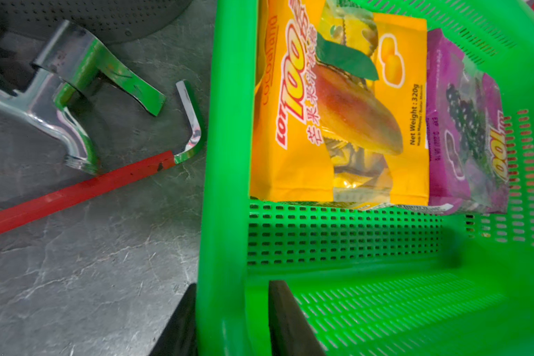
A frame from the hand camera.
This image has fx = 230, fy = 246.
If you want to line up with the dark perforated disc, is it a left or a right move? left
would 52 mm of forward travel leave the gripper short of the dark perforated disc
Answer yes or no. yes
